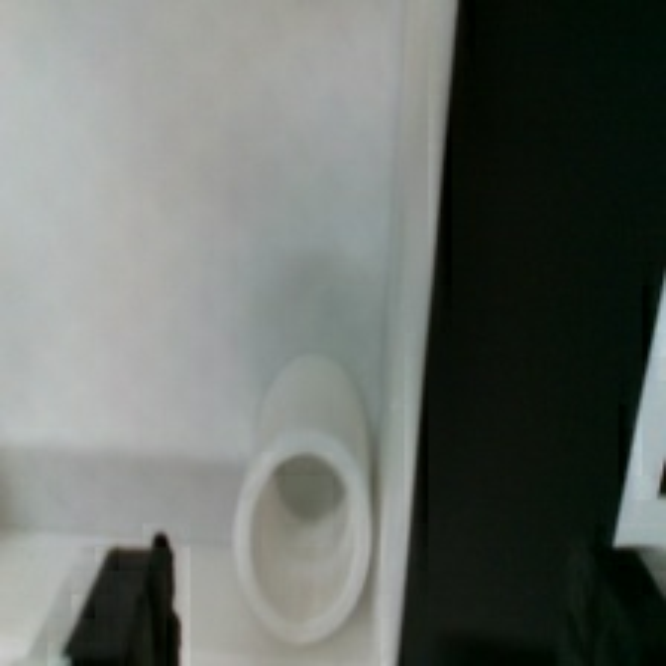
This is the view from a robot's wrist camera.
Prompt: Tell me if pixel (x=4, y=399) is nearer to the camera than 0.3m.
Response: yes

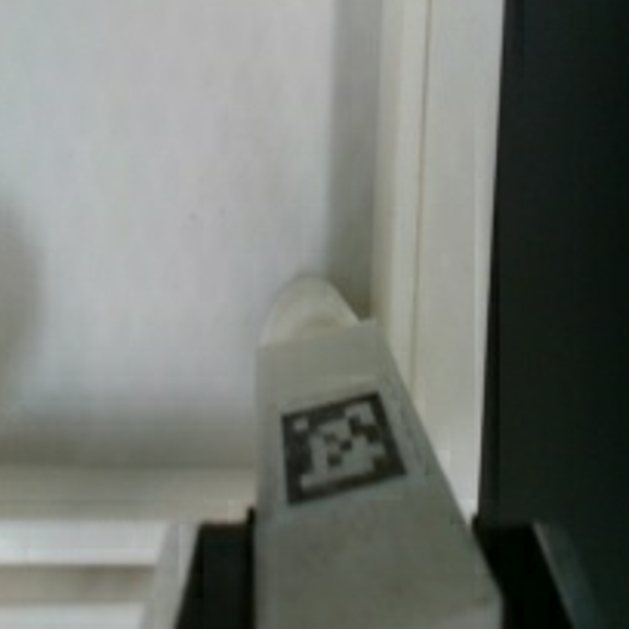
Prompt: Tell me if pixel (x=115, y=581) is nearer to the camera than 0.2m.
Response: yes

